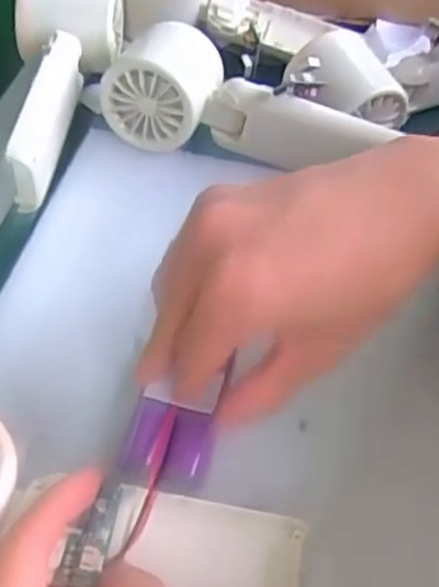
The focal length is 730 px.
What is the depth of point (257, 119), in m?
0.381
